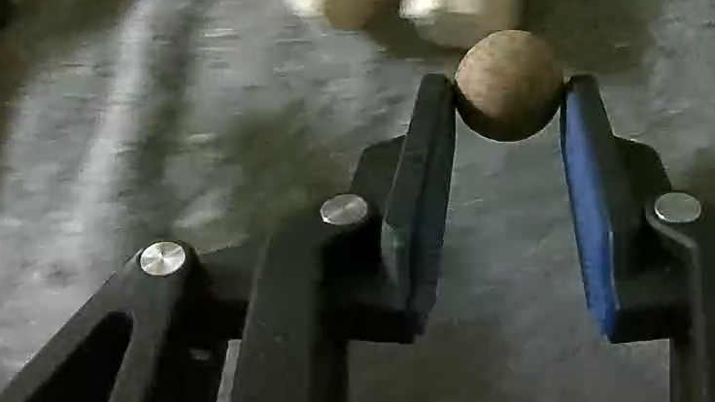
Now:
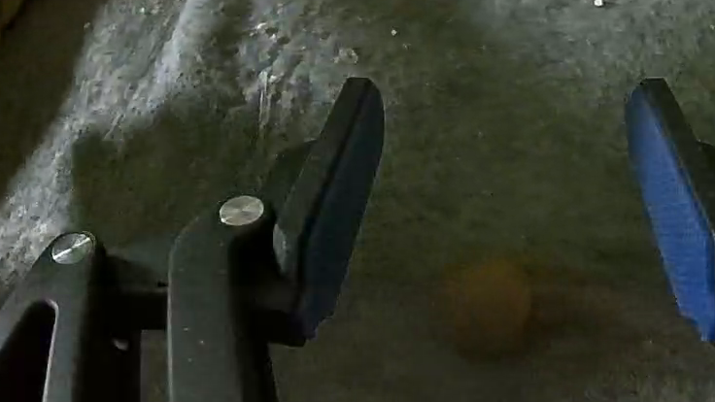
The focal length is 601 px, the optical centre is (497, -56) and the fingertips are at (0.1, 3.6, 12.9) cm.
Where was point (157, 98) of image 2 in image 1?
[82, 217]
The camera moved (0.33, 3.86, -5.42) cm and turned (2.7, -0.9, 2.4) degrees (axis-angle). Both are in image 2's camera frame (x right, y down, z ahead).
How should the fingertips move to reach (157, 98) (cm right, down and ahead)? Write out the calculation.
Match in image 1: (82, 217)
Lens distortion: too large to triangulate
Estimated depth ≈ 19.1 cm
Right of the camera ≈ -12.5 cm
Down from the camera ≈ 5.7 cm
From the fingertips = (right, down, depth) - fingertips = (-12.5, 5.7, 19.1) - (0.1, 3.6, 12.9) = (-12.6, 2.1, 6.2) cm
Would closing now pinch that exact spot? no
